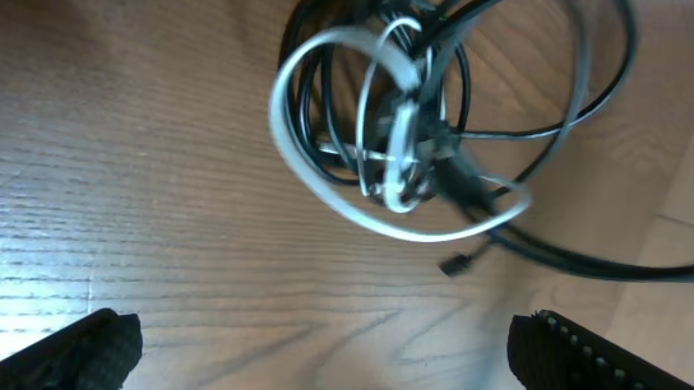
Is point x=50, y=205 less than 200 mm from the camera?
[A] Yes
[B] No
A
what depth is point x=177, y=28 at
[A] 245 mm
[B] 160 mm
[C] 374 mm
B
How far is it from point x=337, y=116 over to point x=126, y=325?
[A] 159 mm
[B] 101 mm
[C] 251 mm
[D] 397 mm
A
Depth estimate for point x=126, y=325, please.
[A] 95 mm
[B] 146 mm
A
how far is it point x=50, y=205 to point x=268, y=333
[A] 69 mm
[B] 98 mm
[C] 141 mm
C
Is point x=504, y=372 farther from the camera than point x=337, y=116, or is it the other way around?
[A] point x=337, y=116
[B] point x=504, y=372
B
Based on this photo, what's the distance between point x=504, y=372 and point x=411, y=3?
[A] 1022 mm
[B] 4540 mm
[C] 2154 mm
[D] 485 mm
D
